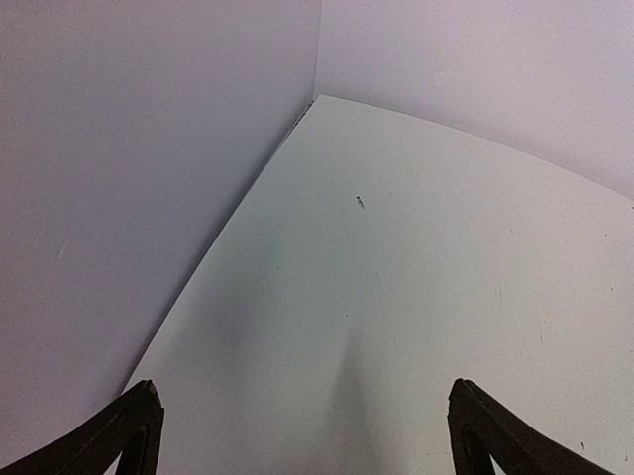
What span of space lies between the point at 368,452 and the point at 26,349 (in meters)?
0.168

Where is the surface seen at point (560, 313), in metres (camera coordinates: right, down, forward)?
(0.204, 0.065, 0.214)

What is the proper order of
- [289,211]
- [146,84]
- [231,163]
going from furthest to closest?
[289,211], [231,163], [146,84]

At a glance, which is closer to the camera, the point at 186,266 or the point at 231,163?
the point at 186,266

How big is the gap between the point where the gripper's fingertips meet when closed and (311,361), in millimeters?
96

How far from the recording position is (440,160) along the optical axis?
1.136 ft

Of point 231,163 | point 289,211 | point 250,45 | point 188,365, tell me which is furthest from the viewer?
point 289,211

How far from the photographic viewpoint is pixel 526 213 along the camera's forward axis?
0.297 m

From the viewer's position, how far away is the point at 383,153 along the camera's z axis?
34.4 centimetres

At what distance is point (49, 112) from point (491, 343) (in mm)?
267

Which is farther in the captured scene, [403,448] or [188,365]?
[188,365]

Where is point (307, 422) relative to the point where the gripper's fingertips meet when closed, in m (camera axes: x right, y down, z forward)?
(0.000, 0.049, 0.068)

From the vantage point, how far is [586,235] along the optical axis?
28.2cm

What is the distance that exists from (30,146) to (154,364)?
0.466 ft

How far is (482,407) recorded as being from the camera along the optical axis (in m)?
0.074

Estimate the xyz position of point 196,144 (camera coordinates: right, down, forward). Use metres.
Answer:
(-0.067, -0.053, 0.190)

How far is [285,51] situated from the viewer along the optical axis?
0.915 ft

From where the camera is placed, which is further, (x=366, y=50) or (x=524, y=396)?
(x=366, y=50)

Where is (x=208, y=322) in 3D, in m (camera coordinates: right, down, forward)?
(-0.062, 0.056, 0.199)

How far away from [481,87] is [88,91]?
1.384 ft

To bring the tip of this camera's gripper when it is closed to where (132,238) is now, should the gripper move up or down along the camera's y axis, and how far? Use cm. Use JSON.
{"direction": "up", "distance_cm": 4.9}

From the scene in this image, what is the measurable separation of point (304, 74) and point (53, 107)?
1.057 feet

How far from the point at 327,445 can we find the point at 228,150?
0.656 ft

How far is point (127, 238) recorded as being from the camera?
149 mm

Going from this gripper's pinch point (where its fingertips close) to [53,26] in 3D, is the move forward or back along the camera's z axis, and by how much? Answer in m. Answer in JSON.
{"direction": "back", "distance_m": 0.020}

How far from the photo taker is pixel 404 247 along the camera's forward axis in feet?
0.830

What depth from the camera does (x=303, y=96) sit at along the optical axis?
1.267 ft
